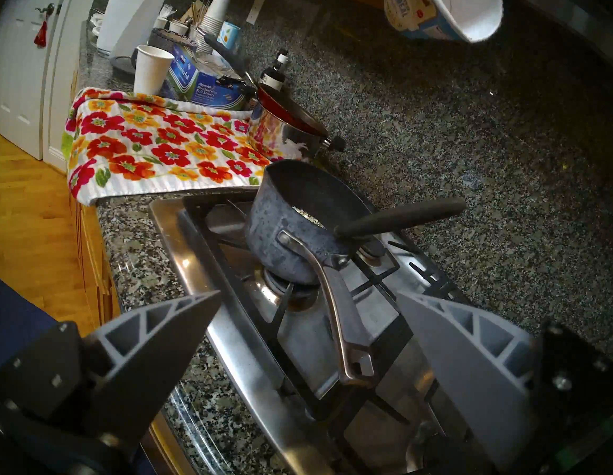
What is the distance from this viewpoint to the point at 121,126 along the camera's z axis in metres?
0.402

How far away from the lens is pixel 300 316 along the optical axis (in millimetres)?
314

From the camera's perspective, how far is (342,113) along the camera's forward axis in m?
0.742

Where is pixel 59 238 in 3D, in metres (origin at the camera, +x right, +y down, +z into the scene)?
(-1.198, 0.017, 1.057)

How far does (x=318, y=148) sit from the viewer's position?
0.624 metres

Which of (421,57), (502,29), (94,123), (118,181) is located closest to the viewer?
(118,181)

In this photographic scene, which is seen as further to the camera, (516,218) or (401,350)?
(516,218)

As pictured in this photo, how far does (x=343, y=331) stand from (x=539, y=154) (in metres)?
0.583

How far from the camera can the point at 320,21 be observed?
2.424 feet

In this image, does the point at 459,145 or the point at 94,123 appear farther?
the point at 459,145

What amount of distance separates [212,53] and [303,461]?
111.1 cm

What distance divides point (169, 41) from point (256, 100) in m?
0.467

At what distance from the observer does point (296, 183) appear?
1.233ft

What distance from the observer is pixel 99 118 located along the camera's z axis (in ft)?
1.261

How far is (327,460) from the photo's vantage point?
20.9 cm

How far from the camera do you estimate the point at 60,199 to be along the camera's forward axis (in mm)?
1186

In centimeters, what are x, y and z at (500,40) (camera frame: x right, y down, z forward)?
(43.0, -43.2, 43.8)

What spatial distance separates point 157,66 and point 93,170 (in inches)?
13.31

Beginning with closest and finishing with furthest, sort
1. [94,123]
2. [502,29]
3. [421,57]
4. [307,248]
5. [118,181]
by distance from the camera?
1. [307,248]
2. [118,181]
3. [94,123]
4. [502,29]
5. [421,57]

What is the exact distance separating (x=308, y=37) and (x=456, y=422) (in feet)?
3.462

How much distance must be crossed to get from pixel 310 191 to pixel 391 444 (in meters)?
0.335

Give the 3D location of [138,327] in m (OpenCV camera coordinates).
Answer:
(-0.050, 0.027, 0.072)

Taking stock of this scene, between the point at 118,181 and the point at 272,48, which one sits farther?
the point at 272,48
